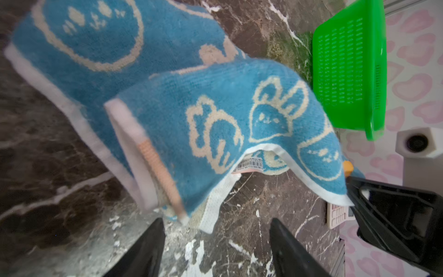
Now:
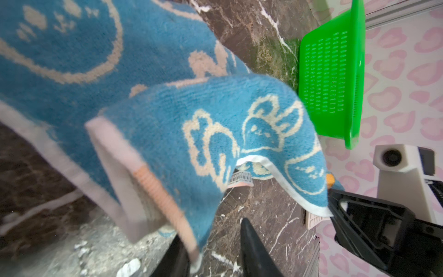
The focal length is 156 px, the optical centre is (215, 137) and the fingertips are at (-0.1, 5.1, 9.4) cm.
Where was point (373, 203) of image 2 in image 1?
[398, 190]
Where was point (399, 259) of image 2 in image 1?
[432, 250]
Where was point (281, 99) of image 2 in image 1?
[283, 80]
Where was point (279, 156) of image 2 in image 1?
[291, 141]
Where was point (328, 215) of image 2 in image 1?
[349, 203]
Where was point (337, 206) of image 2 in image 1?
[358, 194]
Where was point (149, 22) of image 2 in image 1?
[165, 19]
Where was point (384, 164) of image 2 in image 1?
[408, 151]
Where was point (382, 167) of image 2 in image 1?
[406, 154]
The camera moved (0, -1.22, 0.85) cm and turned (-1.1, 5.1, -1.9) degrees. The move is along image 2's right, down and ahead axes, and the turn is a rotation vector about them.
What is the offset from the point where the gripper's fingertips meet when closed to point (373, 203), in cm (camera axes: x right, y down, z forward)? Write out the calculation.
Same point in image 1: (398, 190)
Lens distortion: small, but non-square pixels can throw off triangulation
Depth by eye ≈ 16.9 cm
Right of the camera ≈ 17.3 cm
Down from the camera ≈ 6.6 cm
Offset = (right, down, depth) - fingertips = (17.3, 6.6, 16.9) - (-0.1, 5.1, 9.4) = (17.4, 1.5, 7.5) cm
Is that point where the fingertips would close? no
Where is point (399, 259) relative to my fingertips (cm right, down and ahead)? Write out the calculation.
Same point in image 1: (432, 250)
Lens distortion: small
Corrected for the turn = (432, 250) rotated by (1.1, -5.1, 1.9) degrees = (390, 240)
Parallax in y = 240 - 259 = -19 px
Pixels from centre = 240 - 137 = 103 px
Depth = (focal length × move down - pixels from centre × move ahead) / parallax = (156 × (-1.22) - 103 × 0.85) / (-19) = (-190.32 - 87.55) / (-19) = -277.87 / (-19) = 14.6 cm
Right of the camera ≈ 17.3 cm
Down from the camera ≈ 10.7 cm
Offset = (right, down, depth) - fingertips = (17.3, 10.7, 14.6) - (-0.1, 5.1, 9.4) = (17.4, 5.6, 5.2) cm
Is that point where the fingertips would close? no
